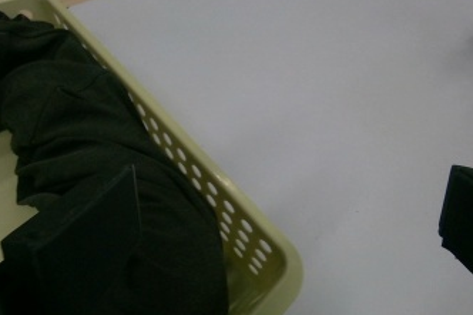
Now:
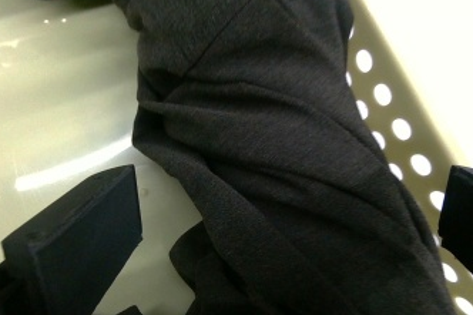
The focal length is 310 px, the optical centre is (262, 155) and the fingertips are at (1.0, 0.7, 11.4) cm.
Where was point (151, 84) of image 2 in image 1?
[22, 160]
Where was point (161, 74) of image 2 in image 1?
[22, 150]
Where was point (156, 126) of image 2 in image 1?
[28, 185]
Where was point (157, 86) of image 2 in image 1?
[24, 159]
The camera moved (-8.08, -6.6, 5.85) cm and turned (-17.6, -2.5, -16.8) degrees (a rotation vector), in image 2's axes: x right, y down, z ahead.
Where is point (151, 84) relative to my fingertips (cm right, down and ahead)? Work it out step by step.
Match in image 1: (22, 160)
Lens distortion: small
Without the rotation = (22, 160) rotated by (17.6, 2.5, 16.8) degrees = (48, -8)
Disparity in x = 48 - 151 = -103 px
Pixels from centre = 48 - 262 = -214 px
Depth = (focal length * move right - pixels from centre * move ahead) / disparity = (310 * (-8.08) - (-214) * 5.85) / (-103) = (-2504.8 - (-1251.9)) / (-103) = -1252.9 / (-103) = 12.2 cm
Right of the camera = (x - centre x) * depth / focal length = (151 - 262) * 12.2 / 310 = -4.4 cm
Down from the camera = (y - centre y) * depth / focal length = (84 - 155) * 12.2 / 310 = -2.8 cm
From the fingertips = (right, down, depth) - fingertips = (-4.4, -2.8, 12.2) - (1.0, 0.7, 11.4) = (-5.4, -3.5, 0.8) cm
Between the fingers? no
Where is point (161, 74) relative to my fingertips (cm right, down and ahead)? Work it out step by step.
Match in image 1: (22, 150)
Lens distortion: small
Without the rotation = (22, 150) rotated by (17.6, 2.5, 16.8) degrees = (49, -19)
Disparity in x = 49 - 161 = -112 px
Pixels from centre = 49 - 262 = -213 px
Depth = (focal length * move right - pixels from centre * move ahead) / disparity = (310 * (-8.08) - (-213) * 5.85) / (-112) = (-2504.8 - (-1246.05)) / (-112) = -1258.75 / (-112) = 11.2 cm
Right of the camera = (x - centre x) * depth / focal length = (161 - 262) * 11.2 / 310 = -3.6 cm
Down from the camera = (y - centre y) * depth / focal length = (74 - 155) * 11.2 / 310 = -2.9 cm
From the fingertips = (right, down, depth) - fingertips = (-3.6, -2.9, 11.2) - (1.0, 0.7, 11.4) = (-4.6, -3.6, -0.2) cm
Between the fingers? no
